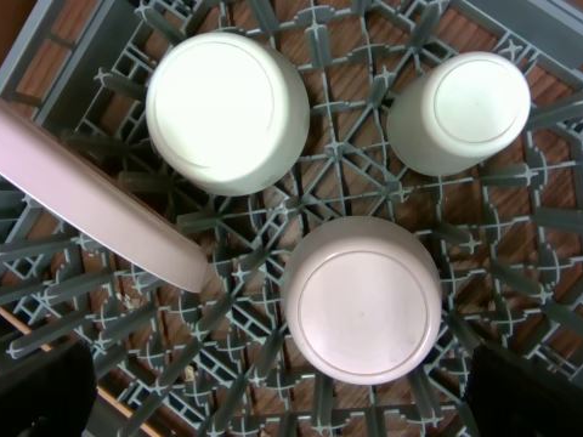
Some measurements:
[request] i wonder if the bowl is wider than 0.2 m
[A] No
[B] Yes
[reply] [A] No
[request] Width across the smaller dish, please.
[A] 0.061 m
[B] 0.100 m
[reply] [B] 0.100 m
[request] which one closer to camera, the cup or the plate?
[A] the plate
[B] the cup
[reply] [A] the plate
